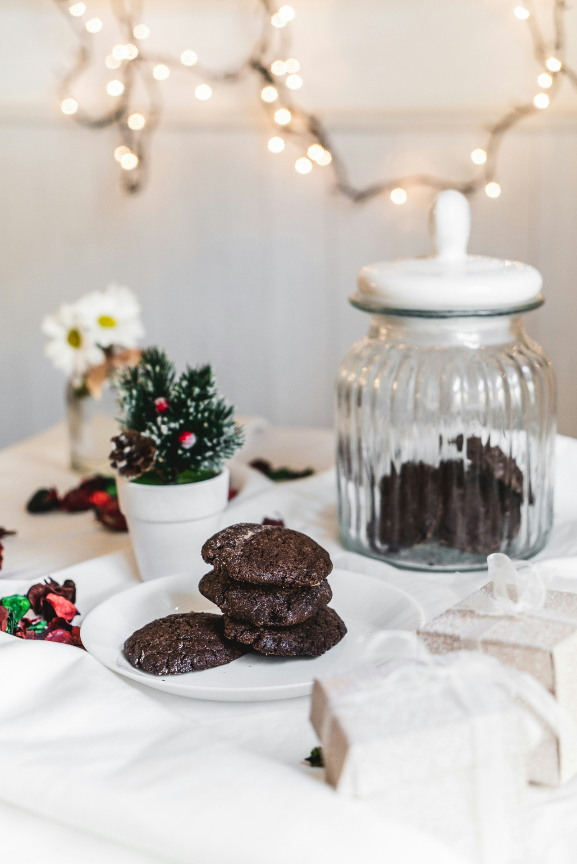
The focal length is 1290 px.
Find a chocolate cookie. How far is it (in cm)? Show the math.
Position in the image: (264, 599)
Opposite edges: (200, 593), (325, 605)
Apparent span = sqrt((325 - 200)^2 + (605 - 593)^2) = 126 px
Actual span: about 6.8 cm
Depth = focal length * actual span / apparent span = 1290 * 6.8 / 126 = 69.6 cm
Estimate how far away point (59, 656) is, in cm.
68.8
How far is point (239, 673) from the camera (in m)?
0.707
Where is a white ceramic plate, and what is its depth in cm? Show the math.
Position in the image: (252, 666)
Opposite edges: (84, 643), (423, 619)
Apparent span = sqrt((423 - 84)^2 + (643 - 619)^2) = 340 px
Actual span: about 19.8 cm
Depth = focal length * actual span / apparent span = 1290 * 19.8 / 340 = 75.1 cm
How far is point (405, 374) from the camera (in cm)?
85.0
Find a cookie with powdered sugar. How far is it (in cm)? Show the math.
Position in the image: (267, 555)
Opposite edges: (204, 547), (332, 566)
Apparent span = sqrt((332 - 204)^2 + (566 - 547)^2) = 129 px
Actual span: about 7.1 cm
Depth = focal length * actual span / apparent span = 1290 * 7.1 / 129 = 71.0 cm
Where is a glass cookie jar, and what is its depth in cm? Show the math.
Position in the image: (446, 411)
Opposite edges: (441, 568), (453, 190)
Apparent span = sqrt((453 - 441)^2 + (568 - 190)^2) = 378 px
Actual span: about 24.8 cm
Depth = focal length * actual span / apparent span = 1290 * 24.8 / 378 = 84.6 cm
